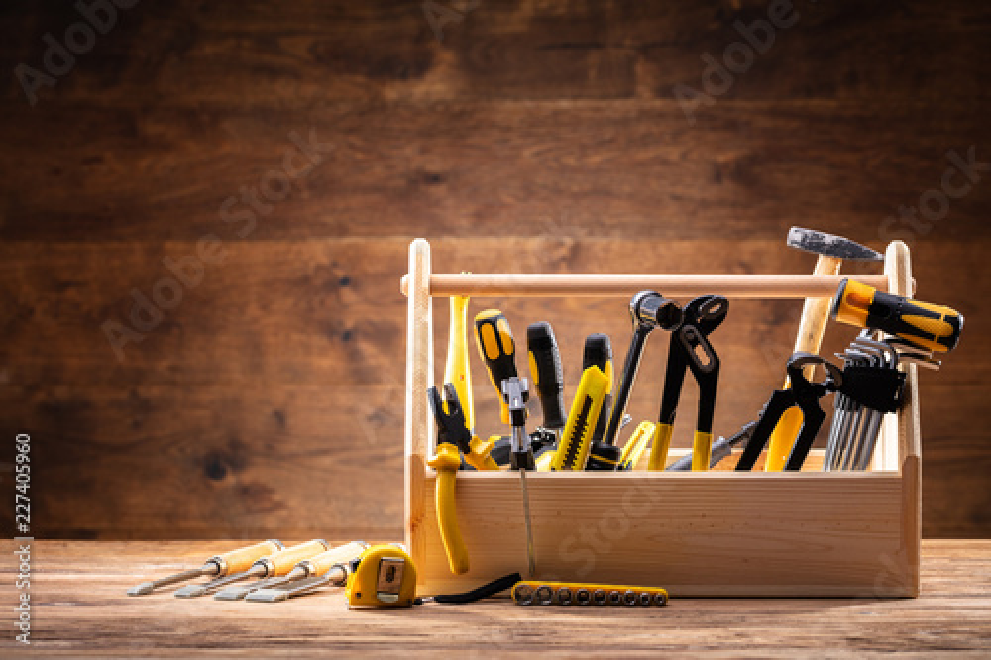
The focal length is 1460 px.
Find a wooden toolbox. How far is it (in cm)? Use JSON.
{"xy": [670, 502], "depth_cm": 129.7}
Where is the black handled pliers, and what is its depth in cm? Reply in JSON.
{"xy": [704, 373], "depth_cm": 131.2}
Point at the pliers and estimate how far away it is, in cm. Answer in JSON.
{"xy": [450, 468], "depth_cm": 129.0}
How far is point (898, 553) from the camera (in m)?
1.301
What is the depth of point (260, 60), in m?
1.955
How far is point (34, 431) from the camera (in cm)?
194.6
